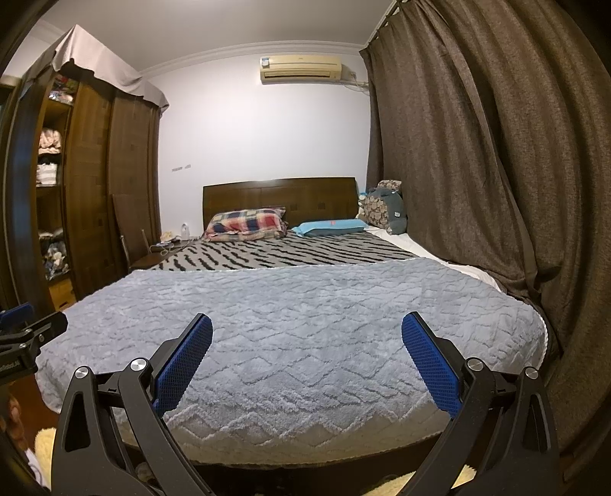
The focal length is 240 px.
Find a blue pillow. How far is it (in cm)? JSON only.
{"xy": [346, 226], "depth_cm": 185.2}
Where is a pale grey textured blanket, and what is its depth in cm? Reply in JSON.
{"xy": [306, 374], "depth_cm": 36.3}
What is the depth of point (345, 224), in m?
1.87
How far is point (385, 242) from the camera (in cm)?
150.2
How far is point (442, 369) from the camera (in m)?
0.07
